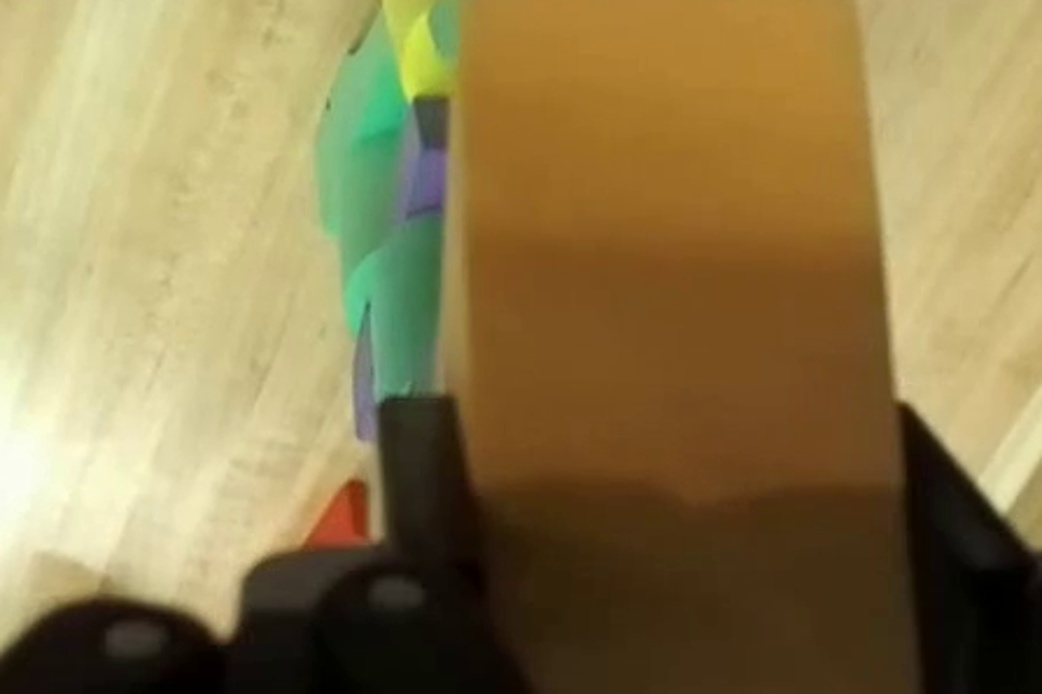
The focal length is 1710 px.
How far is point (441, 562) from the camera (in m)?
0.133
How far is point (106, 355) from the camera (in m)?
0.602
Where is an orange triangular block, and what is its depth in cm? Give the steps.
Location: (674, 236)
Edges: (464, 458), (897, 412)
Apparent size = sqrt((897 - 464)^2 + (458 - 412)^2) = 435 px
Physical size: about 4.0 cm
Depth = focal length * physical size / apparent size = 1710 * 4.0 / 435 = 15.7 cm
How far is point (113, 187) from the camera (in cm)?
57.3
